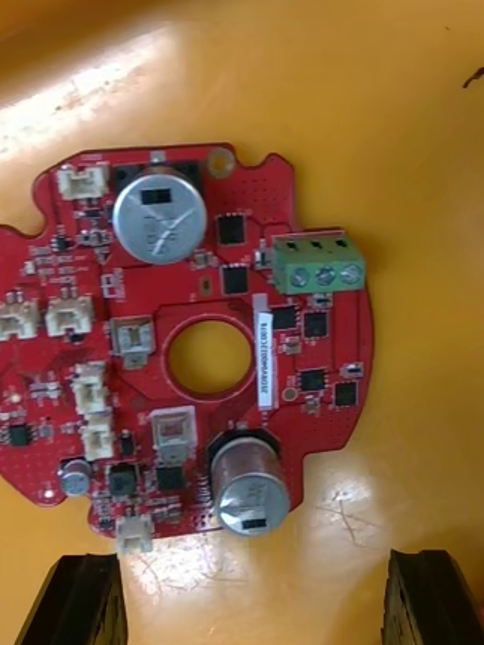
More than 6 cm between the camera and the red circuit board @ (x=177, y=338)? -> yes
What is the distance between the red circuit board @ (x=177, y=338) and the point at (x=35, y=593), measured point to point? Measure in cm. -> approx. 9 cm
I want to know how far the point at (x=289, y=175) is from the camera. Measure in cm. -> approx. 12 cm
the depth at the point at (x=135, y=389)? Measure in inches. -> approx. 5 in
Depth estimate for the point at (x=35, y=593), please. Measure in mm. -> approx. 165 mm
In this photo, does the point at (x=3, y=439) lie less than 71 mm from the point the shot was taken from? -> no
